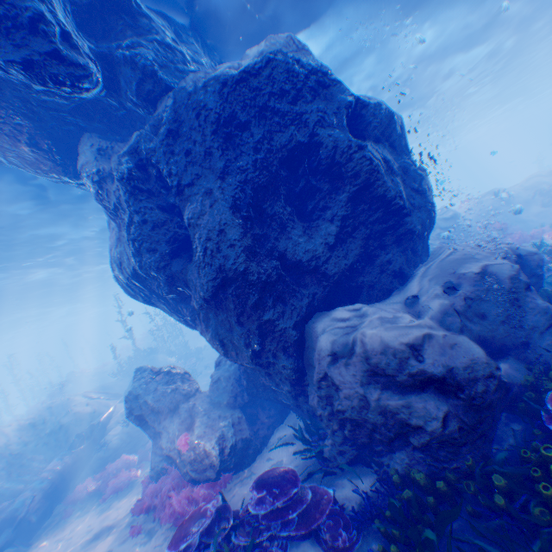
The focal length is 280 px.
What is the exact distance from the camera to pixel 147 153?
6727 millimetres

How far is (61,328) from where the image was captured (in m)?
65.4

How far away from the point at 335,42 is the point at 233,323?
43.3ft

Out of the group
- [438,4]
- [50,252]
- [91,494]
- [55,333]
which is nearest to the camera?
[91,494]

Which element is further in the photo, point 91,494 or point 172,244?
point 91,494

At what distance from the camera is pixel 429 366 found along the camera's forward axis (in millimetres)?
4289

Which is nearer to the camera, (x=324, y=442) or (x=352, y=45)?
(x=324, y=442)

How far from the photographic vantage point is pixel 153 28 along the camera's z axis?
6828mm

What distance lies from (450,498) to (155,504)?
759 centimetres

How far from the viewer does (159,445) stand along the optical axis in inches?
325

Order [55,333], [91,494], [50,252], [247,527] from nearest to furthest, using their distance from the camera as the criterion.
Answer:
[247,527] < [91,494] < [50,252] < [55,333]

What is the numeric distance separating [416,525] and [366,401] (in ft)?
5.85

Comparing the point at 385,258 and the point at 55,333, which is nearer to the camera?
the point at 385,258

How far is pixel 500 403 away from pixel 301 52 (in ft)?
26.8

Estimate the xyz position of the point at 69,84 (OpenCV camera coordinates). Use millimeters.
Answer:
(-4175, -3861, 5578)

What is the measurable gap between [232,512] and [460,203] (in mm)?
25699

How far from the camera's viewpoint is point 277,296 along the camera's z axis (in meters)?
6.66

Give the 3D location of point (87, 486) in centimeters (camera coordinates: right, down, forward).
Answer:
(-807, 903, 1181)

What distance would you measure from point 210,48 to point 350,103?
6.43m

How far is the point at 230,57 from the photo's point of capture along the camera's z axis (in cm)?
1045

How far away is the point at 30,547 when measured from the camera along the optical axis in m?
9.95

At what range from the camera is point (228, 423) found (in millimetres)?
7965

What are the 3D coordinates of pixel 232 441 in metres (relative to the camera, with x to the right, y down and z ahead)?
(-1.19, 4.51, 7.53)
